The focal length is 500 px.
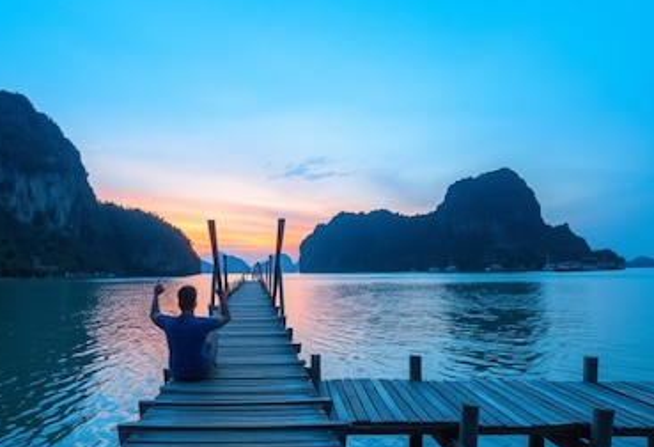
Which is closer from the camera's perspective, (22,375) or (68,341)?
(22,375)

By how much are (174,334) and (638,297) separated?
201ft

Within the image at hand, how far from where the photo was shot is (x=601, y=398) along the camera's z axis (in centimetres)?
952

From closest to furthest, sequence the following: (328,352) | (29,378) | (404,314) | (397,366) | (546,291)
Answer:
1. (29,378)
2. (397,366)
3. (328,352)
4. (404,314)
5. (546,291)

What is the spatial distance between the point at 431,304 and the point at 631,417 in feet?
140

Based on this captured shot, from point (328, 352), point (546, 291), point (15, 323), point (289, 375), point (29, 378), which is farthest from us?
point (546, 291)

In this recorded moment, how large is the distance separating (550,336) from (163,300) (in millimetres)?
40290

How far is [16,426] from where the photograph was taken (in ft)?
33.3

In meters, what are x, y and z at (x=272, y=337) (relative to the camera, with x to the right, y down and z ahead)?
(-1.57, 3.24, 13.52)

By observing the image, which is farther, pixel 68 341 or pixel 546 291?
pixel 546 291

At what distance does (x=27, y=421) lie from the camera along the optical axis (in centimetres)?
1059

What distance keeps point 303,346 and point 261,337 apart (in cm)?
1193

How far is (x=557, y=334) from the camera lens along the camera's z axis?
2984 centimetres

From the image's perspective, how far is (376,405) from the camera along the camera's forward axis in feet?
28.0

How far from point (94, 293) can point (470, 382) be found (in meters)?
61.0

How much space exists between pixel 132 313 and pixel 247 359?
31.5 m

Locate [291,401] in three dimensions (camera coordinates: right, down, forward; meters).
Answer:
(-0.53, 2.63, 7.04)

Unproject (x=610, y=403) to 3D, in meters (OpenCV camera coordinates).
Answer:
(4.80, 3.19, 9.23)

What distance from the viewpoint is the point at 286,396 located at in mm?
7532

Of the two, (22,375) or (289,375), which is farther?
(22,375)

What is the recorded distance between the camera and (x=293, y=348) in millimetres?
11493

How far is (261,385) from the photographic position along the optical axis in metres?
8.15

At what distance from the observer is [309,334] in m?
30.0
